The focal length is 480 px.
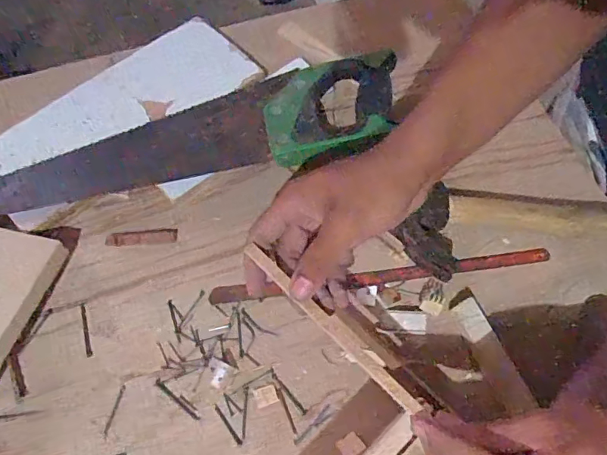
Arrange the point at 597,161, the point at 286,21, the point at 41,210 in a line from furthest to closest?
the point at 286,21
the point at 597,161
the point at 41,210

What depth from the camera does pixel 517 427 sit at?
11.18 inches

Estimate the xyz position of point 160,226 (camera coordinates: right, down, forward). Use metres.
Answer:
(-0.137, -0.001, 0.460)

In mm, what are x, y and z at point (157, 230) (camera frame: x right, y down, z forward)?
(-138, 3, 454)

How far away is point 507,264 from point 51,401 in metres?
0.411

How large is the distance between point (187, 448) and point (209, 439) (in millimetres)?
17

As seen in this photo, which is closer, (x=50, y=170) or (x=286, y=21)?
(x=50, y=170)

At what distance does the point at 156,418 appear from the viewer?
38.3 centimetres

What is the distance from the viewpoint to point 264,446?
14.70 inches

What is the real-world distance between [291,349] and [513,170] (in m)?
0.291

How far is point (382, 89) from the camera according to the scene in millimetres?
504

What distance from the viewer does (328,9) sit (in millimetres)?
581

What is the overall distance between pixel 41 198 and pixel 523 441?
43.9 centimetres

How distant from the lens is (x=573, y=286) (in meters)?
0.426

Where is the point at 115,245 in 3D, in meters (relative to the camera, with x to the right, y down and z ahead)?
(-0.174, 0.017, 0.448)

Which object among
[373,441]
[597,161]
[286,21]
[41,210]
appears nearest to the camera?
[373,441]

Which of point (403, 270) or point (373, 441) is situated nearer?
point (373, 441)

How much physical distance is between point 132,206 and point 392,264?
258mm

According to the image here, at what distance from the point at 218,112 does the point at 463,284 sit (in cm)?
29.0

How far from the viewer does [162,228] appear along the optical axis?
0.457m

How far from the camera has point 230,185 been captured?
0.476 m

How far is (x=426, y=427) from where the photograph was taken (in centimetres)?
29.4

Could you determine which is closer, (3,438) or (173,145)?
(3,438)
